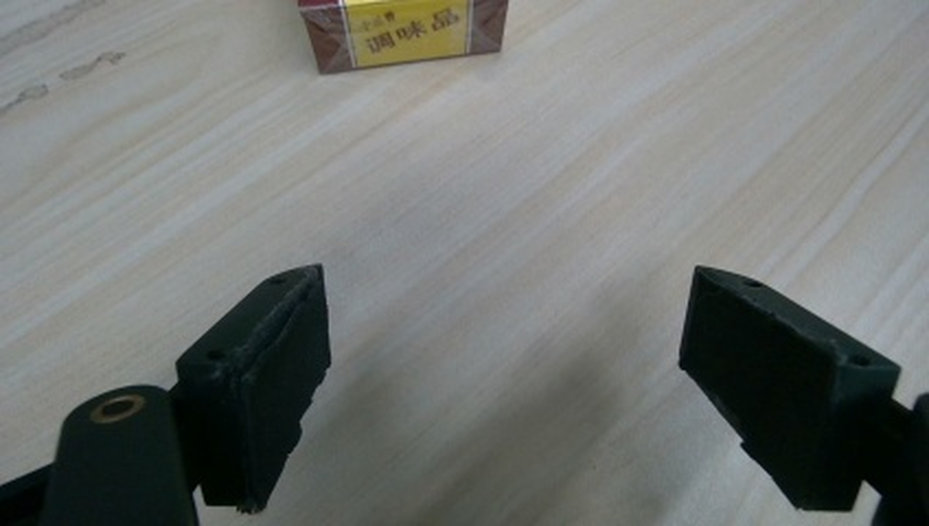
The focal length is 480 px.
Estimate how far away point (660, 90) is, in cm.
15.8
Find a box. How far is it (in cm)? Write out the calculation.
Position in the image: (369, 33)
Edge pixels: (310, 36), (502, 36)
Size in pixels = 502 - 310 = 192 px
Physical size ≈ 6.0 cm
Depth = focal length · physical size / size in pixels = 480 · 6.0 / 192 = 15.0 cm
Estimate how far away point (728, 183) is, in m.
0.145
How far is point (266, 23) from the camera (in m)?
0.162
